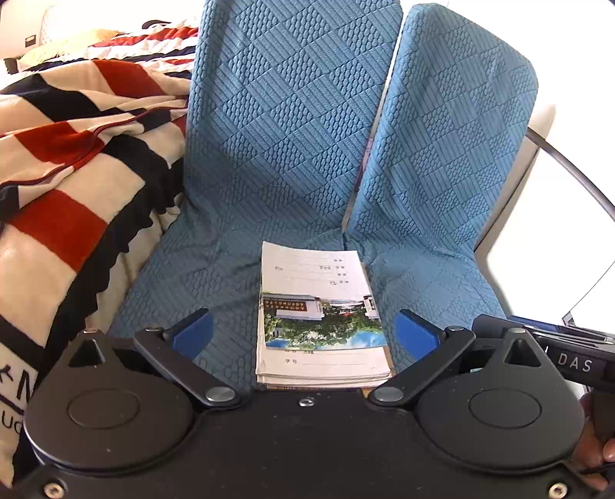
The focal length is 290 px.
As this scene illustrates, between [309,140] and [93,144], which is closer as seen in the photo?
[93,144]

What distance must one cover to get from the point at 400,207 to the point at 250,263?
324 millimetres

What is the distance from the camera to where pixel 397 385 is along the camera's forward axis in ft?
0.207

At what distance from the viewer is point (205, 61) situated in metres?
0.421

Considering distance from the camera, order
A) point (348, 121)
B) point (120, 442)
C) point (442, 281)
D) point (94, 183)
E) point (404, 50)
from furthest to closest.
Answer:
point (442, 281) > point (348, 121) > point (404, 50) > point (94, 183) > point (120, 442)

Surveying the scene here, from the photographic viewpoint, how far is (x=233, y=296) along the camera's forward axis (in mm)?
444

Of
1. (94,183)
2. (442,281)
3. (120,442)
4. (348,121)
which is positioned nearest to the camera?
(120,442)

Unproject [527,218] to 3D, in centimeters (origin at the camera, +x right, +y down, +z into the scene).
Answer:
(57.2, -6.3, 57.7)

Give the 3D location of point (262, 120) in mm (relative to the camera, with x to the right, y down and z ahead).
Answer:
(-81, -229, 499)

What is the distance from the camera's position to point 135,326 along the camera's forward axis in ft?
1.174

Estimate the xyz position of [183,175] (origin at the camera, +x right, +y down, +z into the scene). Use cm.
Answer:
(-26.5, -14.6, 56.9)

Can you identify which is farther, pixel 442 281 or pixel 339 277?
pixel 442 281

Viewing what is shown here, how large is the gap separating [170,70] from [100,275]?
0.620 meters

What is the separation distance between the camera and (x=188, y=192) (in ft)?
1.860

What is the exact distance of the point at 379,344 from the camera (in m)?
0.379

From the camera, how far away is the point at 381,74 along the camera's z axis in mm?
431

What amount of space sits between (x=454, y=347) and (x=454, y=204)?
603mm

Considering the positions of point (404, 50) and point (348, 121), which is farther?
point (348, 121)

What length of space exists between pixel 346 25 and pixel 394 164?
280mm

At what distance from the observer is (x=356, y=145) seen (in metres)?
0.514

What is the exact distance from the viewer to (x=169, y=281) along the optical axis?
1.414 ft

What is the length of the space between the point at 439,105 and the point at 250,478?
0.579m

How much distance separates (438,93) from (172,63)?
0.777m
